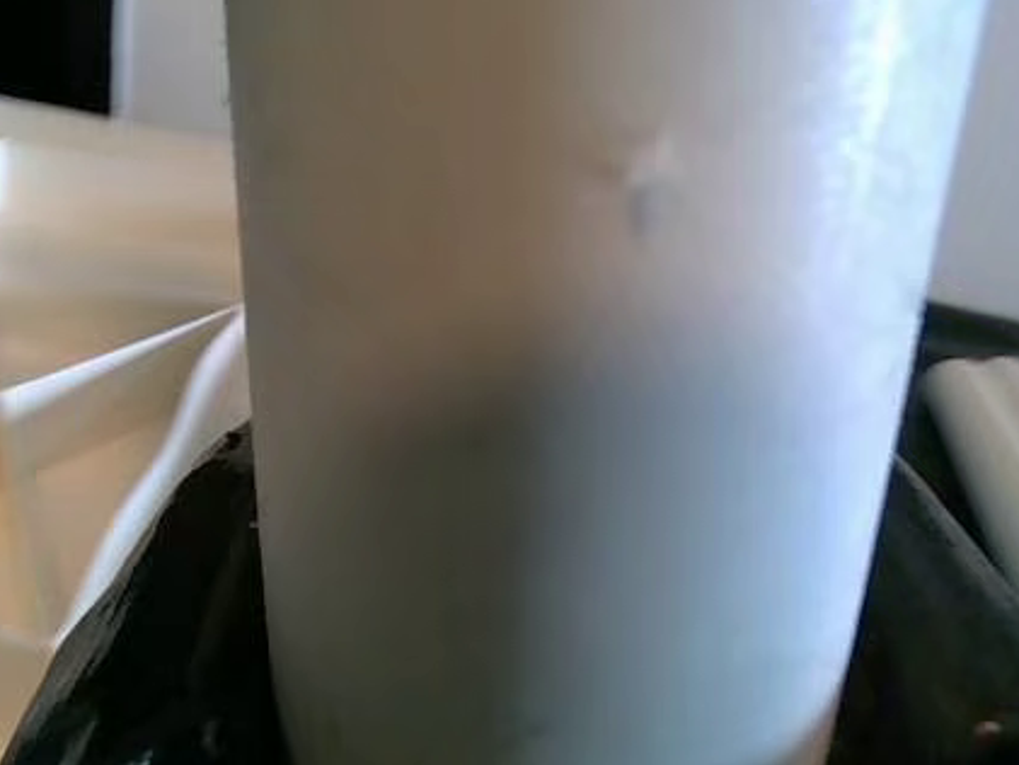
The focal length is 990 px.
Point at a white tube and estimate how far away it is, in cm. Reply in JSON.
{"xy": [550, 412], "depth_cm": 5.2}
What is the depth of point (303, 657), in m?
0.060
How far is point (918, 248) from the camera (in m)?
0.055
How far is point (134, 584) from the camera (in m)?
0.064
